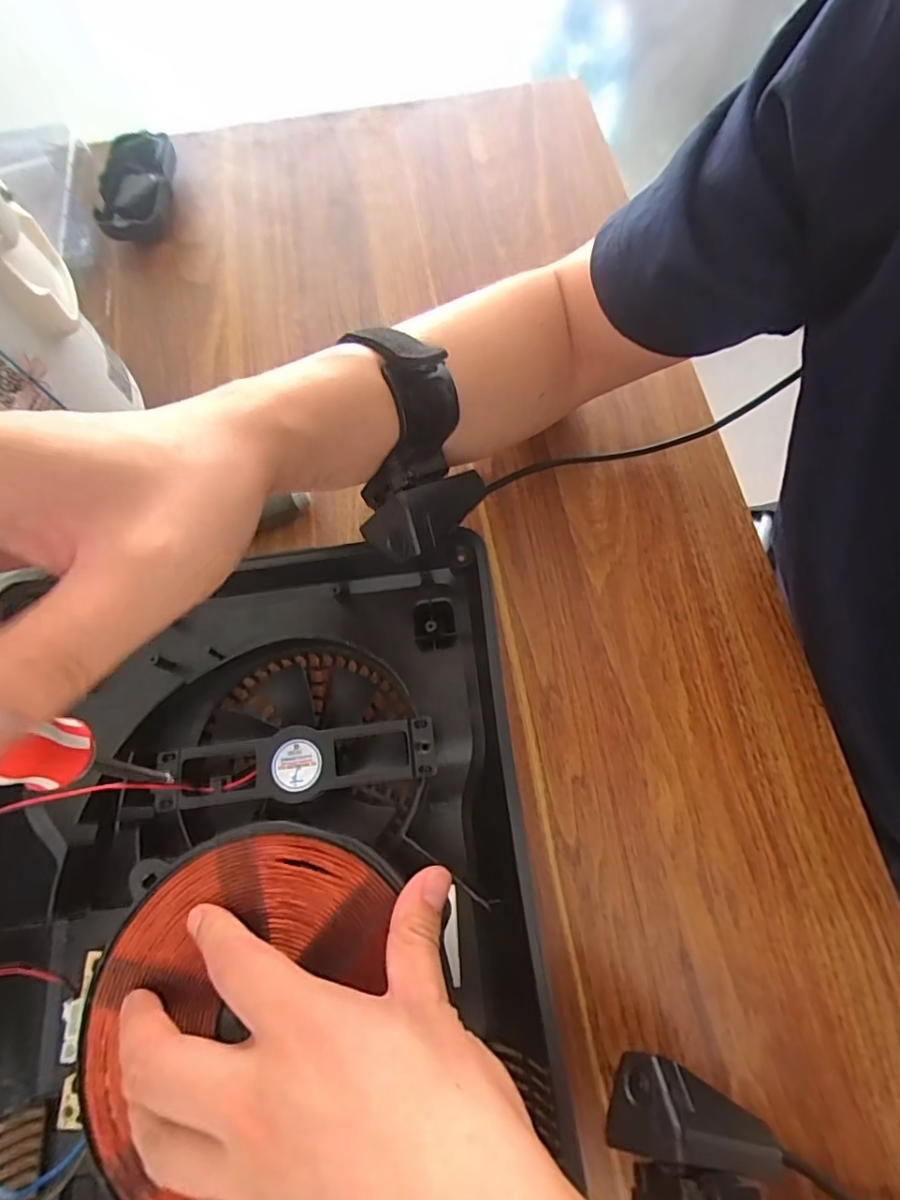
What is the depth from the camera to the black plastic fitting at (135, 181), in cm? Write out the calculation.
Edge pixels: (138, 131), (138, 245)
Physical size across the view: about 9.9 cm
Size in pixels = 245 - 131 = 114 px
Focal length: about 540 px
Depth = focal length * physical size / size in pixels = 540 * 9.9 / 114 = 46.9 cm
